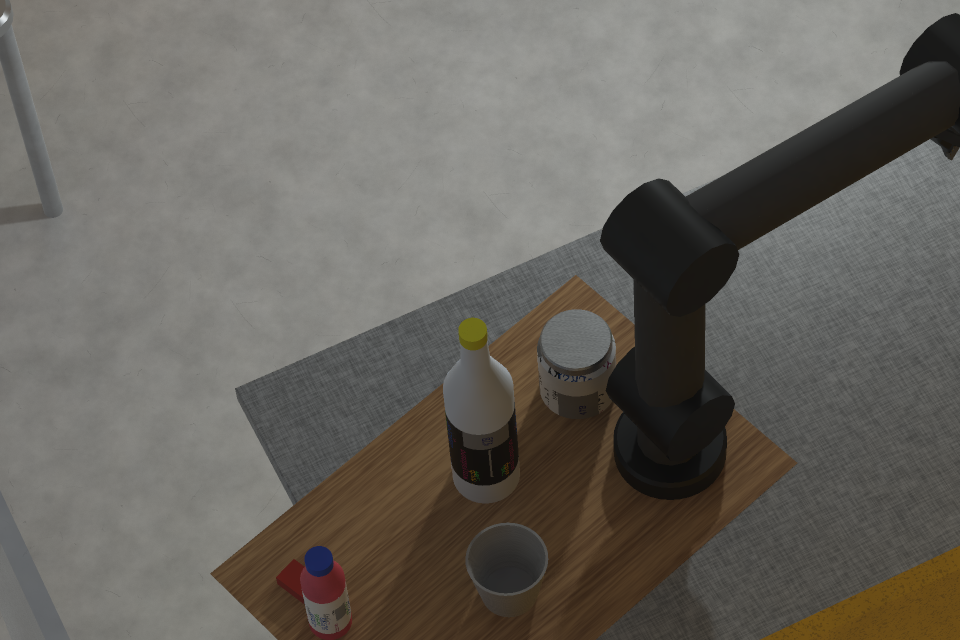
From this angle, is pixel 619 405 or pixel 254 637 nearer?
pixel 619 405

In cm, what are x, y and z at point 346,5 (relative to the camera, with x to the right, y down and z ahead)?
(-20.0, -47.1, 470.5)

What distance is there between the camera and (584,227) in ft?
14.649

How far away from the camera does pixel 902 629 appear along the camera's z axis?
9.312 feet

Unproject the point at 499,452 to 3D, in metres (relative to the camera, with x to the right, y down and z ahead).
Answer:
(0.021, 0.145, 3.428)

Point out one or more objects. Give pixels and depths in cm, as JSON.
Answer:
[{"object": "bottle", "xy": [481, 420], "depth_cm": 336.1}]

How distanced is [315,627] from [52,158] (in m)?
1.370

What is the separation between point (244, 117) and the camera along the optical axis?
4.601 metres

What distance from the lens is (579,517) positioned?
11.471 ft

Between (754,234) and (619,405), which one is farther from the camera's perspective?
(619,405)

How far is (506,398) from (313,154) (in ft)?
4.164

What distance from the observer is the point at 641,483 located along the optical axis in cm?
348.6

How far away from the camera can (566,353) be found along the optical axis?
348.9cm

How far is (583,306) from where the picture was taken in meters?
3.648

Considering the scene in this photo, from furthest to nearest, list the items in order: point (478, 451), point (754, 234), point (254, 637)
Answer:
point (254, 637)
point (478, 451)
point (754, 234)

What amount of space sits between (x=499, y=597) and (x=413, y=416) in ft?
0.972

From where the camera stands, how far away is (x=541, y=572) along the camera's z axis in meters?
3.406

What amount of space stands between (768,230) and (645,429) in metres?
0.304
